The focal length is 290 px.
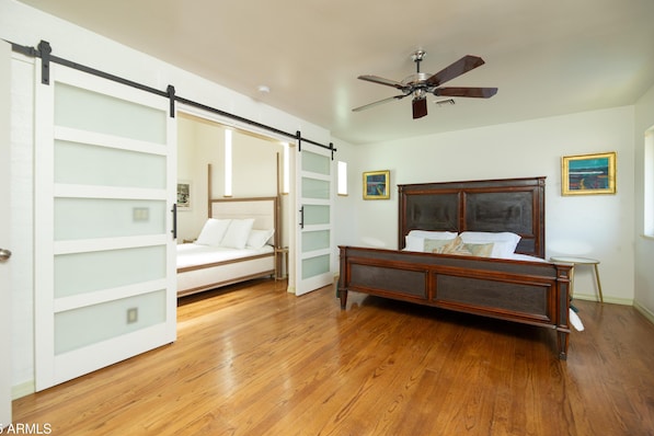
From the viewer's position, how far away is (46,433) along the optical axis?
154 cm

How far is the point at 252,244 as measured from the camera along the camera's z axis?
5.09m

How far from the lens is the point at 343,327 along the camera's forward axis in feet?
9.87

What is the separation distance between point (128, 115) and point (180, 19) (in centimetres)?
86

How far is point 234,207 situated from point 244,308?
2715 mm

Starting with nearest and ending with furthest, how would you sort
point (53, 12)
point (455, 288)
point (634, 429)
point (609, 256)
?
point (634, 429), point (53, 12), point (455, 288), point (609, 256)

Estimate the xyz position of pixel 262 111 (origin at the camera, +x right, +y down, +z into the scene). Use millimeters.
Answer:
(-802, -1319, 3581)

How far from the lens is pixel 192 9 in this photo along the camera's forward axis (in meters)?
1.92

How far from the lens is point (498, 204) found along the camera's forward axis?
430 centimetres

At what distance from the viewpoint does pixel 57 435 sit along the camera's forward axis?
4.98 ft

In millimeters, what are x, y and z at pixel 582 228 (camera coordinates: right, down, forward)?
(3434, 141, 3973)

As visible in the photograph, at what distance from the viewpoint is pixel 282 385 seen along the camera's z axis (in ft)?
6.54

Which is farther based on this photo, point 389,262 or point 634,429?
point 389,262

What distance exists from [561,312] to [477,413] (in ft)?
4.26

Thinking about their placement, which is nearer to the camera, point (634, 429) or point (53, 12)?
point (634, 429)

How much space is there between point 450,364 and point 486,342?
632 millimetres

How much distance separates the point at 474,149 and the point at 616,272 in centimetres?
241

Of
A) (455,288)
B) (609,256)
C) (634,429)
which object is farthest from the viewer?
(609,256)

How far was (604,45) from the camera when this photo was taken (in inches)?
93.1

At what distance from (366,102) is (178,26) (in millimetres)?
2136

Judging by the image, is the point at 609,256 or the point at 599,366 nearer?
the point at 599,366

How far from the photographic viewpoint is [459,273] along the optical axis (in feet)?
9.50

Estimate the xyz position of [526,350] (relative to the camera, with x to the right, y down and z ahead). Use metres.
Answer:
(1.70, 1.13, 2.52)
